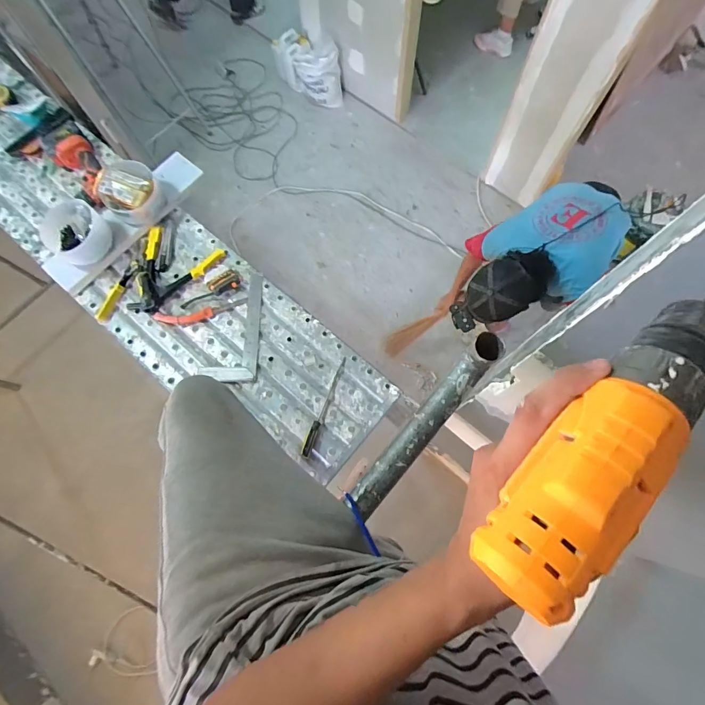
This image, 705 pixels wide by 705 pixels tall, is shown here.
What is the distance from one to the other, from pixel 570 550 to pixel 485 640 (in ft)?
0.742

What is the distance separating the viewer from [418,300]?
2334 millimetres

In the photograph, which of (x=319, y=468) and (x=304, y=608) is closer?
(x=304, y=608)

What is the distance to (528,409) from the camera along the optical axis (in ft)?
0.716

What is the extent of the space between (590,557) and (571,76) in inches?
91.98

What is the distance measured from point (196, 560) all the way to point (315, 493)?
156 mm

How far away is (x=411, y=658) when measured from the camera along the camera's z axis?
0.812 ft

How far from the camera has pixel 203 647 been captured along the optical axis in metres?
0.343

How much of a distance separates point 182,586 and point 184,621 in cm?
3.1

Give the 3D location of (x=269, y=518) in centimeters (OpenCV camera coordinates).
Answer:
(-9.4, 18.8, 45.3)

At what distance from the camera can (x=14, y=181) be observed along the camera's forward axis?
1156 mm

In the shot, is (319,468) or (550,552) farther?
(319,468)

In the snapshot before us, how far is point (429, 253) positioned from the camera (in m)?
2.416

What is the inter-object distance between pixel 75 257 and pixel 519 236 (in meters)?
1.266

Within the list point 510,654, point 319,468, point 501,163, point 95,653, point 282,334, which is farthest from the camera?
point 501,163

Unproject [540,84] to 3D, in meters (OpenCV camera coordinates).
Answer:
(0.912, -1.298, 1.942)

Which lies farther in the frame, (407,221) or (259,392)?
(407,221)

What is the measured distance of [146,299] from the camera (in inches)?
40.42

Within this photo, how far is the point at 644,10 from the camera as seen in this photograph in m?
1.460

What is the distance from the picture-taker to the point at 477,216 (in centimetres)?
254.1

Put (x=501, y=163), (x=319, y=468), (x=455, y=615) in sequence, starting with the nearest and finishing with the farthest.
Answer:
1. (x=455, y=615)
2. (x=319, y=468)
3. (x=501, y=163)

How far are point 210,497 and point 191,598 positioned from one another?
0.099m

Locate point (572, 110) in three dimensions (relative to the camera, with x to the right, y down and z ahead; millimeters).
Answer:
(1076, -1186, 1964)
